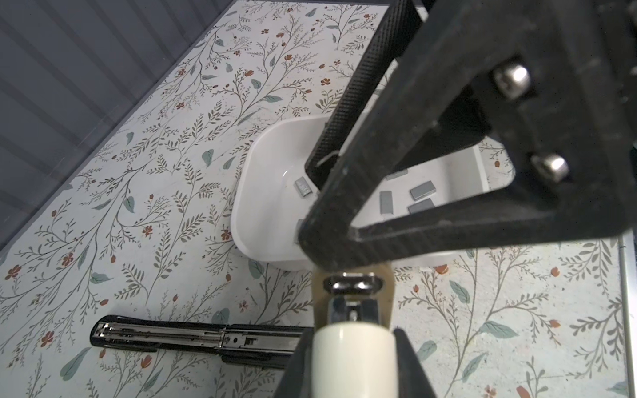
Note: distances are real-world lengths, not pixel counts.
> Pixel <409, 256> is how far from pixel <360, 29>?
0.534 m
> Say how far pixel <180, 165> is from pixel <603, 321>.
0.519 m
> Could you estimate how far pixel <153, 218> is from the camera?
0.427 m
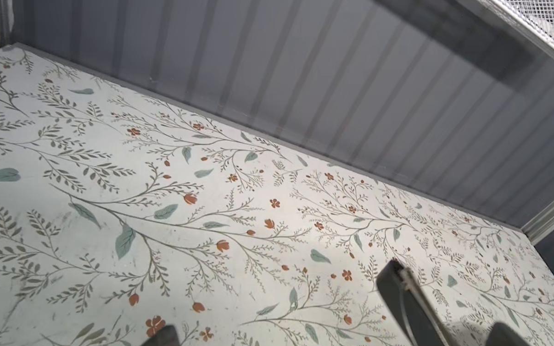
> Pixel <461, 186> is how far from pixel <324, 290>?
0.509 m
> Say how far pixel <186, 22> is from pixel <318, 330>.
0.456 m
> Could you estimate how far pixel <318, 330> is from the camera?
0.354 m
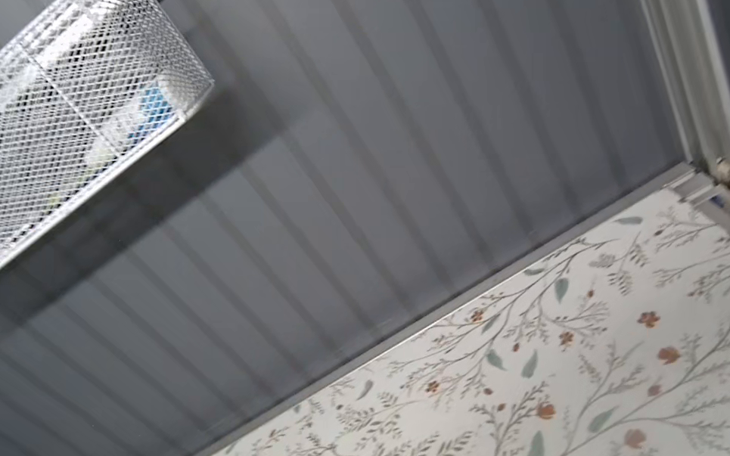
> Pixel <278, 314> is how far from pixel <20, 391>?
0.358 m
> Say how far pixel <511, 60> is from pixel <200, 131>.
0.323 m
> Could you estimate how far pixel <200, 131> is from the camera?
0.524 m
